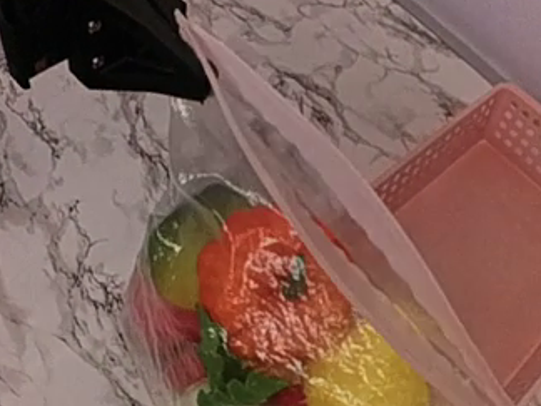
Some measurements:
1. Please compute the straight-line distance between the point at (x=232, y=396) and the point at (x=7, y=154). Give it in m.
Approximately 0.44 meters.
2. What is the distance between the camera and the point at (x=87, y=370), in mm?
Close to 464 millimeters.
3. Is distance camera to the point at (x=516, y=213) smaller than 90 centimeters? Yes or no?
yes
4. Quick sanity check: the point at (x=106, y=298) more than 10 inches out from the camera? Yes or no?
yes
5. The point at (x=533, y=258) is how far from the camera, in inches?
It's roughly 21 inches from the lens.
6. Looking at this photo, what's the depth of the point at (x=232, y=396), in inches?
The depth is 11 inches.
